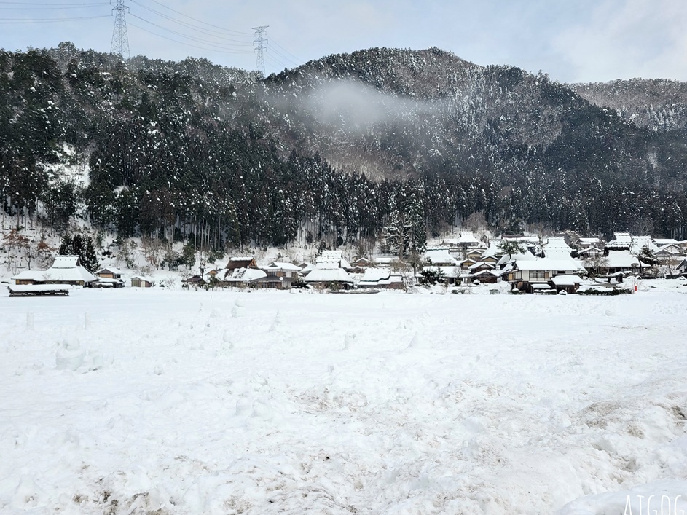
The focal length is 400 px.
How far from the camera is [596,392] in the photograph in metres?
7.64

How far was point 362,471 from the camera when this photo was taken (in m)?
4.96

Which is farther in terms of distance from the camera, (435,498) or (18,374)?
(18,374)

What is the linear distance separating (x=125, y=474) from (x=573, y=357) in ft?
33.4

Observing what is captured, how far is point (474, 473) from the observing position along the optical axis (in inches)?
169

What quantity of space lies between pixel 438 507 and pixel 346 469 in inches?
64.4

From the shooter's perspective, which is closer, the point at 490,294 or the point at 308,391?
the point at 308,391

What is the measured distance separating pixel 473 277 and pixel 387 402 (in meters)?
68.1

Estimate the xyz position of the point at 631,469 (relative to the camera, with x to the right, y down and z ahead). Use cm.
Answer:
(322, 237, 445)

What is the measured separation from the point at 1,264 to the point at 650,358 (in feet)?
250

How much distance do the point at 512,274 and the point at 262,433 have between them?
6744 cm

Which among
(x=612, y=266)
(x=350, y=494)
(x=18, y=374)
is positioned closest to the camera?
(x=350, y=494)

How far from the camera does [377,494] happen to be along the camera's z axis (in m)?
4.39

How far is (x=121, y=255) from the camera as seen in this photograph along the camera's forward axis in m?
70.9

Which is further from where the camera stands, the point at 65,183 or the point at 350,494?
the point at 65,183

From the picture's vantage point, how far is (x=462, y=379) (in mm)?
8509

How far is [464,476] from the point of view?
4.12 meters

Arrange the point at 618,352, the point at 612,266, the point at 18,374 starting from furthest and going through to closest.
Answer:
1. the point at 612,266
2. the point at 618,352
3. the point at 18,374

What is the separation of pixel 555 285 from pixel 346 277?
2954 cm

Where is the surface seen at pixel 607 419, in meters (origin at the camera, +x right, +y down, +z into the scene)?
(3.83, 2.36, 5.77)

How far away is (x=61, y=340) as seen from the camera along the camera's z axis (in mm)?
12584

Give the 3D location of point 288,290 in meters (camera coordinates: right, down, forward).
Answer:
(-8.24, 4.99, 59.97)

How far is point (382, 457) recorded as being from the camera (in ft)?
17.4
